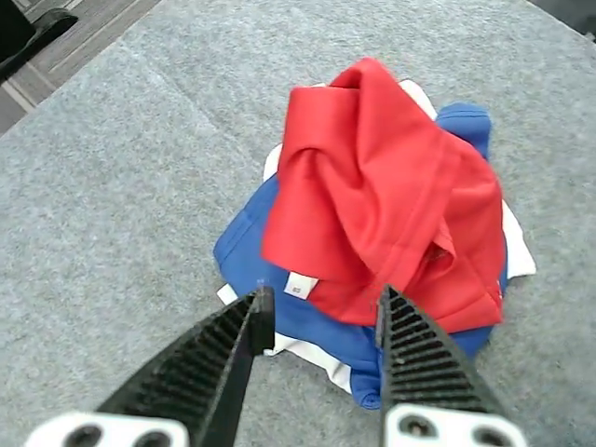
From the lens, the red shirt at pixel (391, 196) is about 0.228 m away.
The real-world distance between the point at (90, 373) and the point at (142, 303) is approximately 0.062 m.
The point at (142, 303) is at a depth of 0.333 m.
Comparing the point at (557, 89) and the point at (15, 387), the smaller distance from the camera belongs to the point at (15, 387).
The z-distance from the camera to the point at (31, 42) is 1.041 m.
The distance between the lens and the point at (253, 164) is 0.360 m.
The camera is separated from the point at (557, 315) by 0.322 m.
